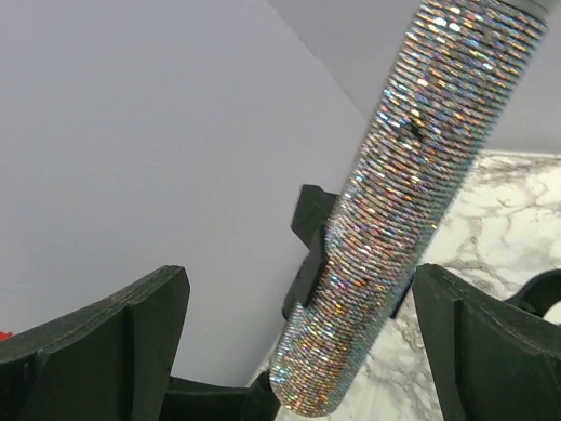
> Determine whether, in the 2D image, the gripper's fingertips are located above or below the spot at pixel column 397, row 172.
Below.
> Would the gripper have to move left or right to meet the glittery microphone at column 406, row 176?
Right.
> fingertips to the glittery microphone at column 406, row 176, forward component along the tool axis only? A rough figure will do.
2 cm.
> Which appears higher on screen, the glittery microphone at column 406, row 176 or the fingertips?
The glittery microphone at column 406, row 176.
